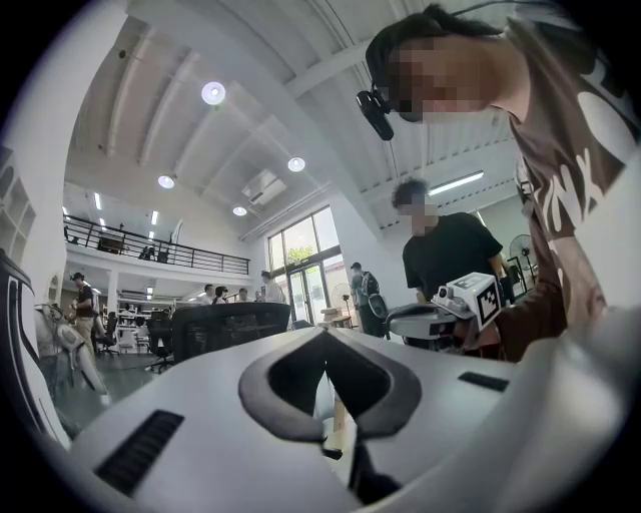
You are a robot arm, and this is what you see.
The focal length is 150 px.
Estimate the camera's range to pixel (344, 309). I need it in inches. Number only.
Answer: 166.7
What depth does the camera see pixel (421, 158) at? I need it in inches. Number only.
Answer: 71.7
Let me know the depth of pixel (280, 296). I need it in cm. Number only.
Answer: 294.0
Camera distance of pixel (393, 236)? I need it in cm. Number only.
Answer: 393.5
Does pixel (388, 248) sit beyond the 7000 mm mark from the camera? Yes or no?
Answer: no
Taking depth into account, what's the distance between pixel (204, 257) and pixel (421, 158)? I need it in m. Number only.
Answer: 6.996
